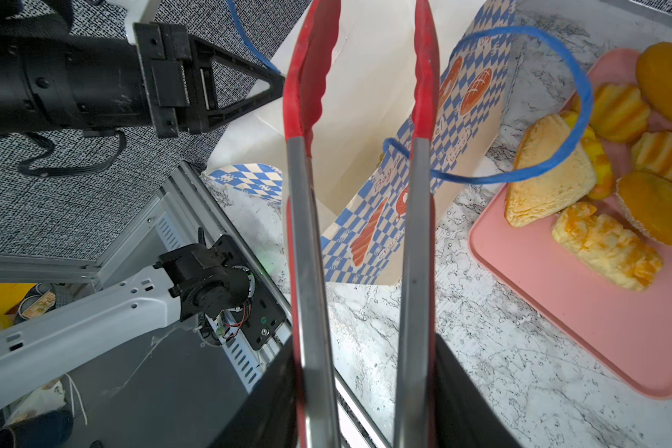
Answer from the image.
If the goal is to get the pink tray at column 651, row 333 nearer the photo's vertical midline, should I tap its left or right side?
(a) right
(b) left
(a) right

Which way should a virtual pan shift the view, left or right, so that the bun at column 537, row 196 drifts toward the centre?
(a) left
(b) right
(b) right

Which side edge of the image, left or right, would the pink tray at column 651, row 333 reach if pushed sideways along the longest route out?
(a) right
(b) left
(b) left

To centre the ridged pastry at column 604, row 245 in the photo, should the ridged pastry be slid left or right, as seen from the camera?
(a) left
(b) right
(a) left

